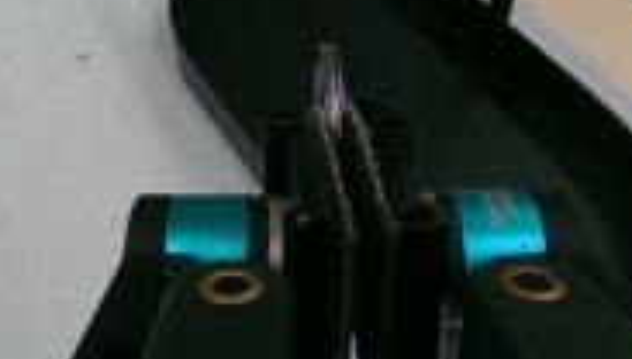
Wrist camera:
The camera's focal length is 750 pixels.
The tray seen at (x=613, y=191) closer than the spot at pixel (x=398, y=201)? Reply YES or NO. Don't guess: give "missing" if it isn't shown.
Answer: NO
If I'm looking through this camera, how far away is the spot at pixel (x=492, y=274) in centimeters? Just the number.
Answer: 7.4
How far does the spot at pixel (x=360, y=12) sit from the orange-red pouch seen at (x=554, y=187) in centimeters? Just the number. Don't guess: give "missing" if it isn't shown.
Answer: missing
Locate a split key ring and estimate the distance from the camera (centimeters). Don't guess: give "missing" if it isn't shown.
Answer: missing
